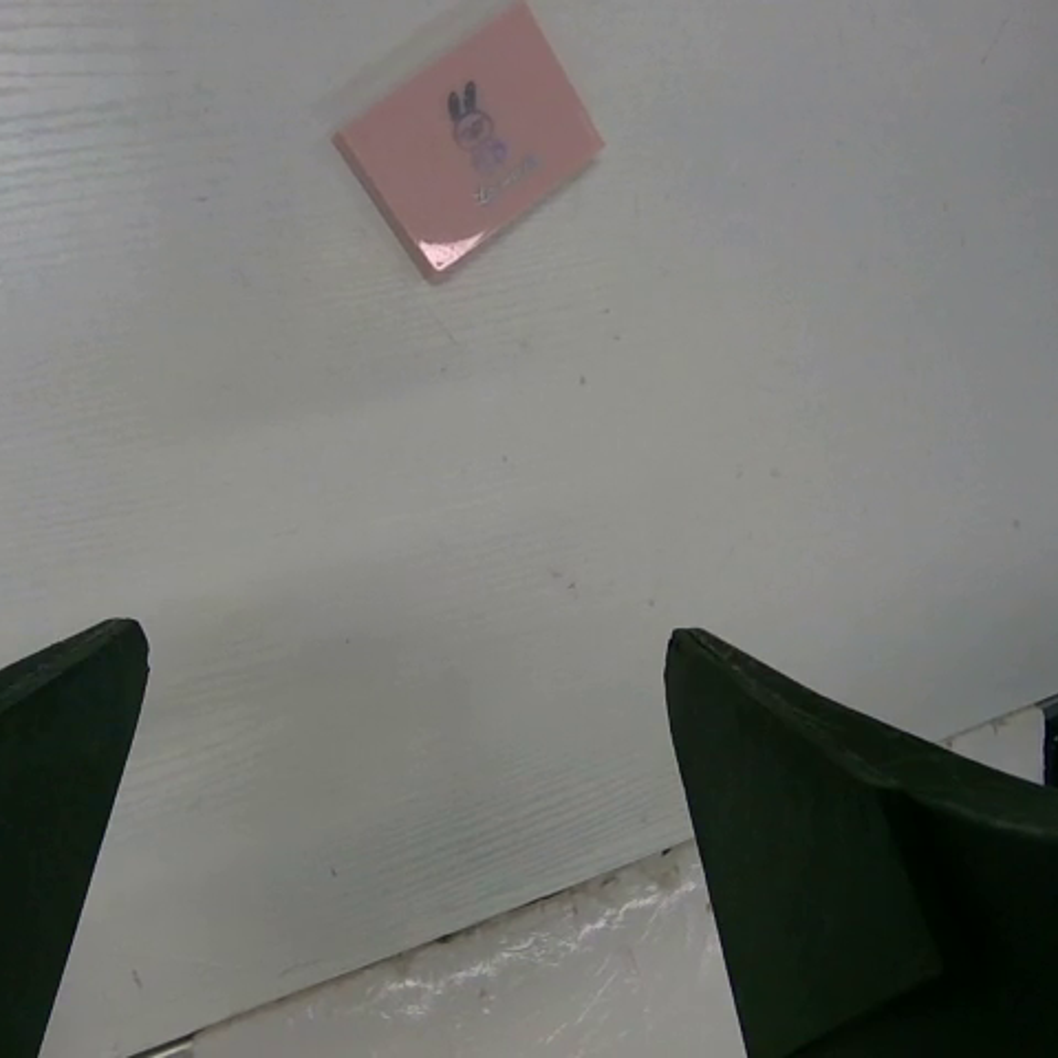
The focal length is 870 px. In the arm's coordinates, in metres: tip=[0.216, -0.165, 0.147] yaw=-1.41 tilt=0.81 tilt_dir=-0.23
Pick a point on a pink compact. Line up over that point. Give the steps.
Pink compact: pixel (488, 131)
Going straight down, the gripper lands at: (259, 538)
Error right in the picture ≈ 0.070 m
Error up in the picture ≈ 0.125 m
Picture right, in the arm's axes = (cos(yaw), sin(yaw)) = (cos(-1.41), sin(-1.41)) = (0.160, -0.987)
Picture up, in the arm's axes = (-sin(yaw), cos(yaw)) = (0.987, 0.160)
Move = error right * picture right + error up * picture up = 0.070 * (0.160, -0.987) + 0.125 * (0.987, 0.160) = (0.135, -0.049) m
Goal = tip + move = (0.216, -0.165) + (0.135, -0.049) = (0.351, -0.214) m
Length of the move = sqrt(0.135^2 + (-0.049)^2) = 0.144 m
Lined up to begin with (within 0.02 m)? 0.144 >= 0.02, so no
